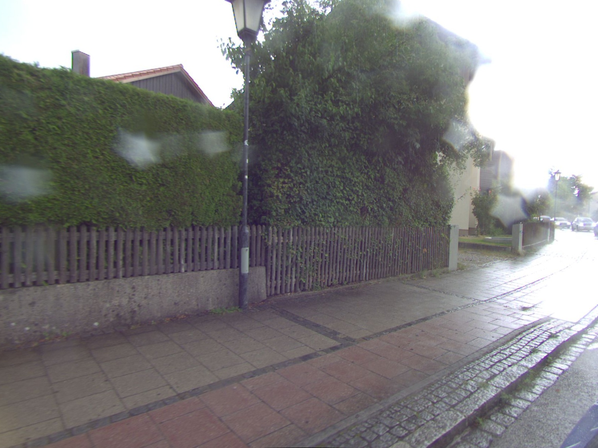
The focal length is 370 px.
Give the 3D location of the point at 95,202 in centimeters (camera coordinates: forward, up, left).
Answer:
(396, 22, 213)

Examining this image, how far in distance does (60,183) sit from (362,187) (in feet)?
15.9

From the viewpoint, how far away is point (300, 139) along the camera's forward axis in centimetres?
573

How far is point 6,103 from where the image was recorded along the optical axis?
11.4 feet

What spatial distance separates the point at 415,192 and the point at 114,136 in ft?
20.8

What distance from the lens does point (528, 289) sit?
7341 millimetres

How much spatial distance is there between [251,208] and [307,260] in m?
1.20

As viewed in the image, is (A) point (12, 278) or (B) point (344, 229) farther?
(B) point (344, 229)

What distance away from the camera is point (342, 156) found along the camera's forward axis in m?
6.57

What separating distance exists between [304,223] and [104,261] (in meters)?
2.87

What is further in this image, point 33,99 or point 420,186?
point 420,186

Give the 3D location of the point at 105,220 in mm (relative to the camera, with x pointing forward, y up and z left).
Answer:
(4083, 36, 2095)

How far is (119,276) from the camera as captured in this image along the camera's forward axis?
4207 mm

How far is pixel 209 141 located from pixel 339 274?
10.4 ft

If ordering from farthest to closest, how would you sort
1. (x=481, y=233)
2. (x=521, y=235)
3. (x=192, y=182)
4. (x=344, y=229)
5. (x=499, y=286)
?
(x=481, y=233), (x=521, y=235), (x=499, y=286), (x=344, y=229), (x=192, y=182)

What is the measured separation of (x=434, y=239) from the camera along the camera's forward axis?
8672mm

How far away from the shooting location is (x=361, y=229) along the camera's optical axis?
679 centimetres

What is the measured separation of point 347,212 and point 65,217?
4.28 metres

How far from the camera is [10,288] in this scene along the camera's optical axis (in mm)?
3597

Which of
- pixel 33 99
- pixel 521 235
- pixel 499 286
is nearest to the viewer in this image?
pixel 33 99

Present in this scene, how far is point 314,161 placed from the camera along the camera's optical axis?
19.7 ft

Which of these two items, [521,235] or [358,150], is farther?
[521,235]

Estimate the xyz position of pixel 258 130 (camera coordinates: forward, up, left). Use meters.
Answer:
(5.45, 1.32, 0.58)
